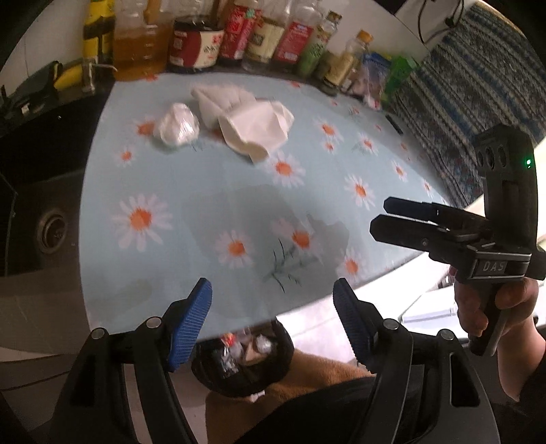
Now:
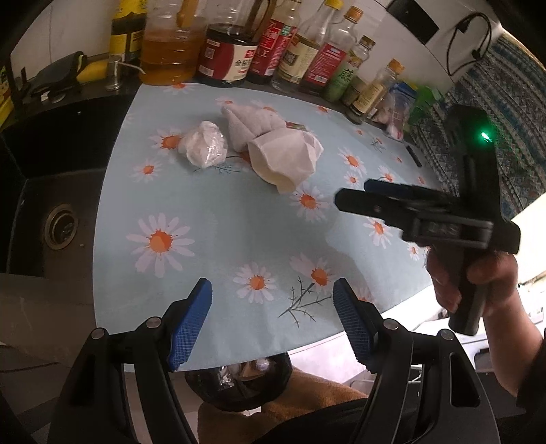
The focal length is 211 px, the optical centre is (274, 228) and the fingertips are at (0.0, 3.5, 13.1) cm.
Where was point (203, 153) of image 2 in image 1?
[175, 132]
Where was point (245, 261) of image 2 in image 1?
[224, 228]
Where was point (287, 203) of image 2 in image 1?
[262, 171]
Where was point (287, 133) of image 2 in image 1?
[256, 105]
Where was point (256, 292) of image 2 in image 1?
[237, 258]
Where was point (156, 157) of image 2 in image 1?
[133, 144]
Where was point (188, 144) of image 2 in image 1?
[161, 126]
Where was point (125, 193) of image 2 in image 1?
[106, 180]
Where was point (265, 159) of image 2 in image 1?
[236, 131]
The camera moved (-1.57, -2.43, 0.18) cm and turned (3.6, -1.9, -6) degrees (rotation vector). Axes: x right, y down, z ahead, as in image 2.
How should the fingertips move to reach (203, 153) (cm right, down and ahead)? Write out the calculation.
Match in image 1: (175, 132)
Lens distortion: too large to triangulate
Estimated depth ≈ 20.5 cm
Right of the camera ≈ -7.5 cm
Down from the camera ≈ -7.9 cm
From the fingertips = (right, down, depth) - fingertips = (-7.5, -7.9, 20.5) - (0.0, 3.5, 13.1) = (-7.5, -11.4, 7.4) cm
Between the fingers? no
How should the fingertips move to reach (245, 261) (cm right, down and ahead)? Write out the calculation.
Match in image 1: (224, 228)
Lens distortion: small
Without the rotation = (224, 228) rotated by (-3.6, 1.9, 6) degrees = (231, 236)
Parallax in y = 236 - 261 = -25 px
Pixels from centre = 236 - 228 = 8 px
Depth = (focal length · move down - pixels from centre · move ahead) / parallax = (211 · (-2.43) - 8 · 0.18) / (-25) = (-512.73 - 1.44) / (-25) = -514.17 / (-25) = 20.6 cm
Right of the camera = (x - centre x) · depth / focal length = (245 - 274) · 20.6 / 211 = -2.8 cm
Down from the camera = (y - centre y) · depth / focal length = (261 - 228) · 20.6 / 211 = 3.2 cm
From the fingertips = (right, down, depth) - fingertips = (-2.8, 3.2, 20.6) - (0.0, 3.5, 13.1) = (-2.8, -0.3, 7.5) cm
Between the fingers? no
